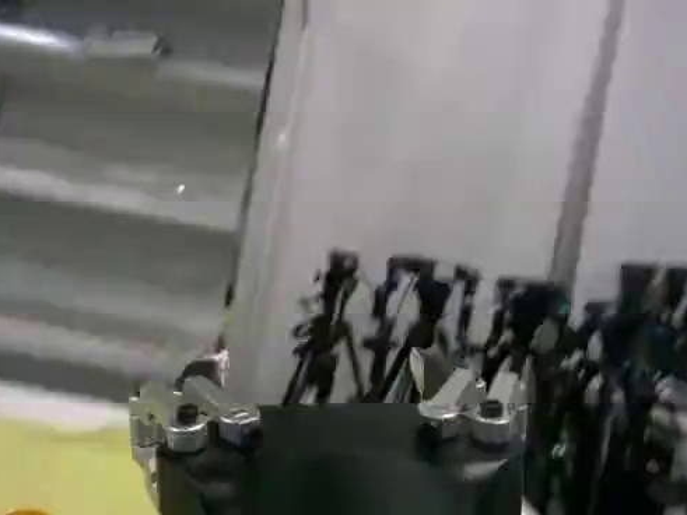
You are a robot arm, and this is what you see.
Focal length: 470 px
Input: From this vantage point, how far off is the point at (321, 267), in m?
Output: 1.610 metres.
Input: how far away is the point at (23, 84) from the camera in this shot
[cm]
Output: 140.8 centimetres.
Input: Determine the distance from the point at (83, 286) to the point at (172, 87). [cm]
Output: 65.8 centimetres.
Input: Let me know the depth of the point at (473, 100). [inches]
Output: 64.7 inches.
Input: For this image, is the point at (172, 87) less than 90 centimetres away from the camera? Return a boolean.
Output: False
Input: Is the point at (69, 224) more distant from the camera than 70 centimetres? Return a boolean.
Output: True
